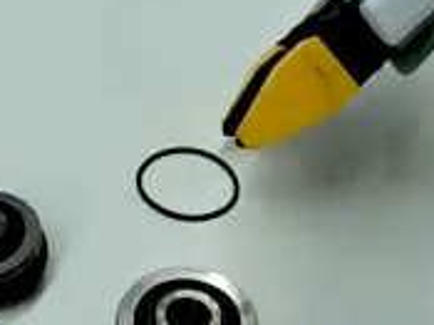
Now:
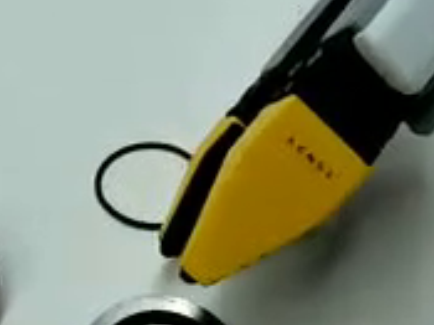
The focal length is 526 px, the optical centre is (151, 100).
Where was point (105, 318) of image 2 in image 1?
[143, 283]
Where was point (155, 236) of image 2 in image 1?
[187, 226]
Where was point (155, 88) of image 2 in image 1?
[192, 102]
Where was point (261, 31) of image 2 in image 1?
hidden
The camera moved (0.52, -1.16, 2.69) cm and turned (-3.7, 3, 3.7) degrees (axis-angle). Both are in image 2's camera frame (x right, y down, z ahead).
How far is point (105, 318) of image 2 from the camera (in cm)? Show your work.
Match in image 1: (143, 283)
Lens distortion: too large to triangulate
Depth by eye ≈ 13.2 cm
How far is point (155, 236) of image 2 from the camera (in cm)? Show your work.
Match in image 1: (187, 226)
Lens distortion: small
Corrected for the turn = (187, 226) rotated by (3.7, -3, -3.7) degrees = (166, 189)
Parallax in y = 189 - 236 = -47 px
Pixels from centre = 189 - 100 = 89 px
Depth = (focal length × move down - pixels from centre × move ahead) / parallax = (526 × (-1.16) - 89 × 2.69) / (-47) = (-610.16 - 239.41) / (-47) = -849.57 / (-47) = 18.1 cm
